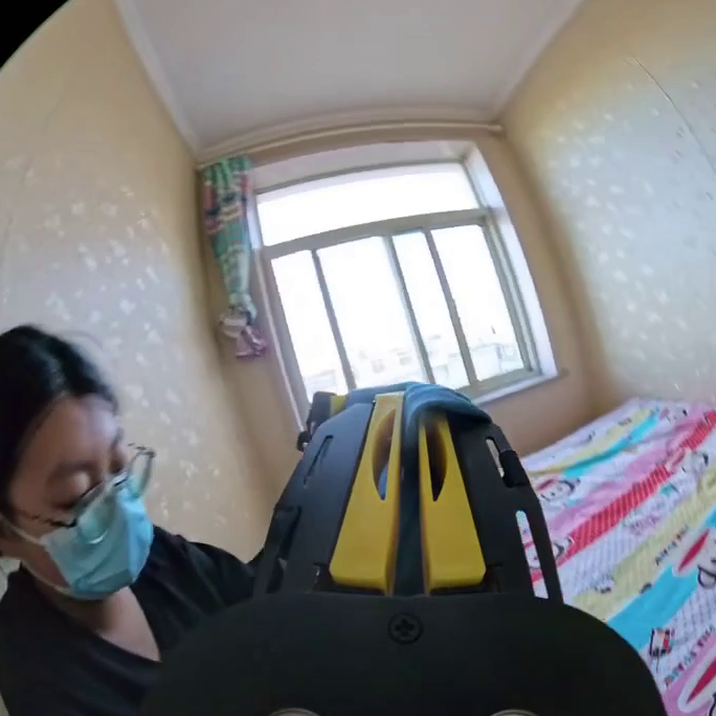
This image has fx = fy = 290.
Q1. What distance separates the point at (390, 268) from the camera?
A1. Its depth is about 2.2 m.

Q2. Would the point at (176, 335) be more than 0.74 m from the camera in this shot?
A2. Yes

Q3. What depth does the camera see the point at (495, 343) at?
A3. Estimated at 2.2 m.

